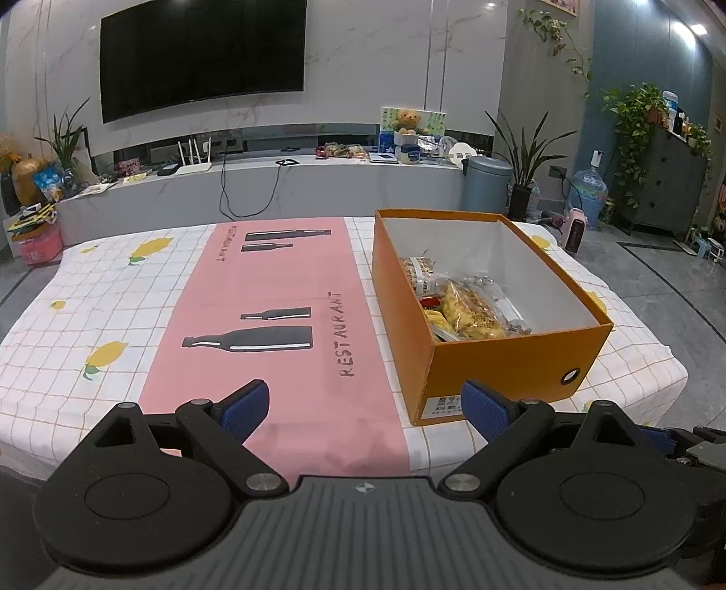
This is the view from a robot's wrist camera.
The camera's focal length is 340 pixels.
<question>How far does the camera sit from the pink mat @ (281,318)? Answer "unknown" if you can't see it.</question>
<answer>17.5 in</answer>
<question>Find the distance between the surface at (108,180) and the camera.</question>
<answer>57.8 in</answer>
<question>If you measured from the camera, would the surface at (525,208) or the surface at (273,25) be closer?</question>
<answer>The surface at (273,25)</answer>
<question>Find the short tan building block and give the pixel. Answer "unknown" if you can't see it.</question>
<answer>unknown</answer>
